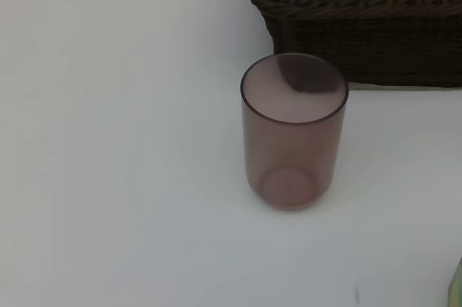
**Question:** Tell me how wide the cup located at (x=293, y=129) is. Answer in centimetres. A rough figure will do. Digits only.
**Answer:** 6

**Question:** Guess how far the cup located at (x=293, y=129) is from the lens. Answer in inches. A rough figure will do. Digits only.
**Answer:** 15

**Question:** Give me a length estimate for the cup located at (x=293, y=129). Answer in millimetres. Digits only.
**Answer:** 111

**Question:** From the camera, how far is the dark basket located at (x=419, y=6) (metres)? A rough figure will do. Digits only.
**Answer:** 0.46

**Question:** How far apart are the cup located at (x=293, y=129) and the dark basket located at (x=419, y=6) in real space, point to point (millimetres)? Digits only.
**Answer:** 147

